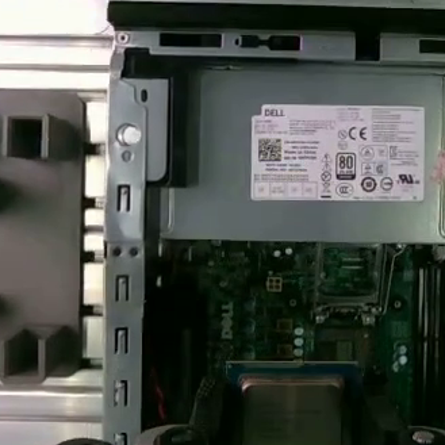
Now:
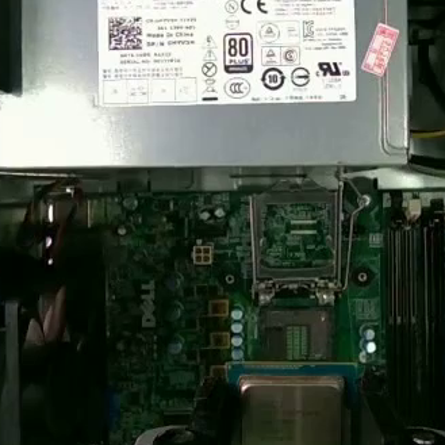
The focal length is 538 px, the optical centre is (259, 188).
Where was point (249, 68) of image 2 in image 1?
[353, 176]
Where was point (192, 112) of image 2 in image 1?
[313, 205]
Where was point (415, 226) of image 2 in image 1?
[441, 266]
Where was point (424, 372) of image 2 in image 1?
[443, 381]
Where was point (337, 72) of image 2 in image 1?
[411, 181]
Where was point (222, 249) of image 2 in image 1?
[287, 279]
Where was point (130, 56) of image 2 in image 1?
[272, 165]
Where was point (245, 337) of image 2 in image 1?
[304, 349]
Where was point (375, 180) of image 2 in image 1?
hidden
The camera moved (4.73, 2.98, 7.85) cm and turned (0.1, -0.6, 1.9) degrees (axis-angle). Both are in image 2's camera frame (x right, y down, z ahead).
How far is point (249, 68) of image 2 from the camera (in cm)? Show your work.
Match in image 1: (353, 176)
Lens distortion: small
Corrected for the turn = (353, 176) rotated by (-0.1, 0.6, -1.9) degrees = (358, 174)
Parallax in x = 358 − 249 = 109 px
Pixels from centre = 358 − 259 = 99 px
Depth = (focal length × move right − pixels from centre × move ahead) / parallax = (538 × 4.73 − 99 × 7.85) / 109 = (2544.74 − 777.15) / 109 = 1767.59 / 109 = 16.2 cm
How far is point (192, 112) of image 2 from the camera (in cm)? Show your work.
Match in image 1: (313, 205)
Lens distortion: small
Corrected for the turn = (313, 205) rotated by (-0.1, 0.6, -1.9) degrees = (319, 204)
Parallax in x = 319 − 192 = 127 px
Pixels from centre = 319 − 259 = 60 px
Depth = (focal length × move right − pixels from centre × move ahead) / parallax = (538 × 4.73 − 60 × 7.85) / 127 = (2544.74 − 471) / 127 = 2073.74 / 127 = 16.3 cm
